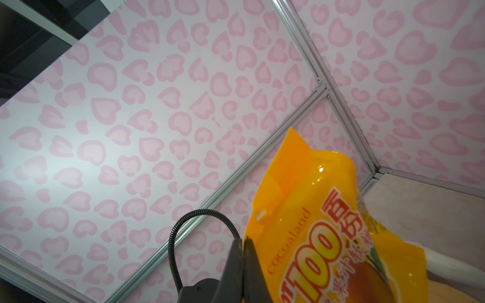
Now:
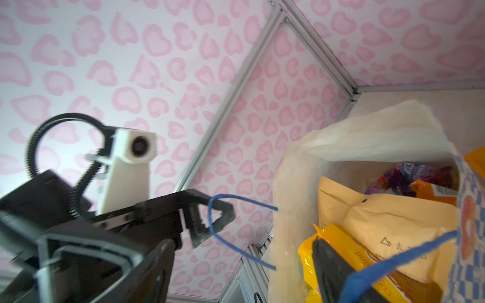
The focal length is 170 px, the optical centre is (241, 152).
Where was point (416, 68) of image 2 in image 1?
[441, 167]
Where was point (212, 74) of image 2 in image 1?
[256, 121]
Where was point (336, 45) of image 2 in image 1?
[367, 127]
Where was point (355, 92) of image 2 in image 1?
[377, 171]
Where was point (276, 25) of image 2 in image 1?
[320, 98]
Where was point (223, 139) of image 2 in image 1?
[250, 179]
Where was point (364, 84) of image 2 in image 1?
[386, 166]
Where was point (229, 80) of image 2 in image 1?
[269, 129]
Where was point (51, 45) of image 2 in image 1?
[142, 67]
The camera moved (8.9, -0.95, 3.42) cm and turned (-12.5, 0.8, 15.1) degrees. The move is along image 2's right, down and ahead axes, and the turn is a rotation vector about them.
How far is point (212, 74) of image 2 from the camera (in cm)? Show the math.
Same point in image 1: (256, 121)
Lens distortion: small, but non-square pixels can throw off triangulation
Depth ≈ 51.7 cm
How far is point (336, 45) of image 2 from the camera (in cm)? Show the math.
Same point in image 1: (367, 127)
Lens distortion: small, but non-square pixels can throw off triangulation
Depth ≈ 54.8 cm
